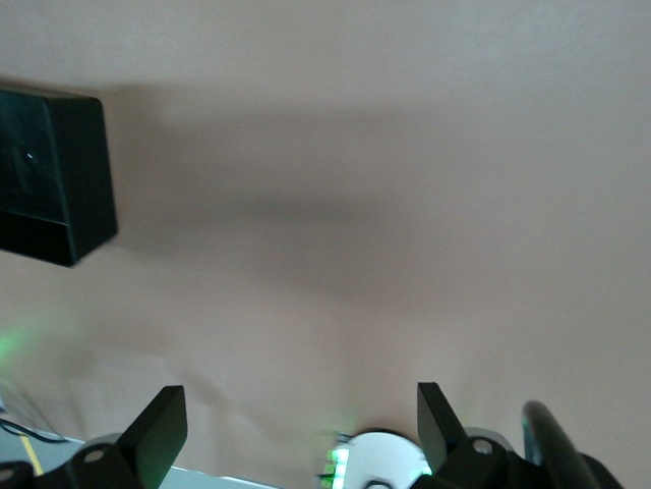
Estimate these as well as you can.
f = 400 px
What distance separates point x=427, y=224 from the camera?
[a] 524 mm
[b] 306 mm
Answer: a
Can you see whether point x=202, y=61 or point x=27, y=84 is farther from the camera?
[a] point x=27, y=84
[b] point x=202, y=61
Answer: a
Which of the two, point x=627, y=472 or point x=608, y=310, is further from the camera?
[a] point x=608, y=310
[b] point x=627, y=472
Answer: b
Point x=182, y=154 to point x=427, y=224, how far?
[a] 166 mm
[b] 364 mm
Answer: b
What's the distance from my viewpoint to point x=182, y=154?
[a] 1750 mm
[b] 573 mm
[c] 1002 mm
Answer: b
Give the depth of point x=135, y=179 relative to the camera.
[a] 612 mm
[b] 877 mm
Answer: a
How far are point x=608, y=310 and point x=202, y=61 from each other?
[a] 1151 mm
[b] 336 mm
[c] 2131 mm
[d] 622 mm
Answer: d
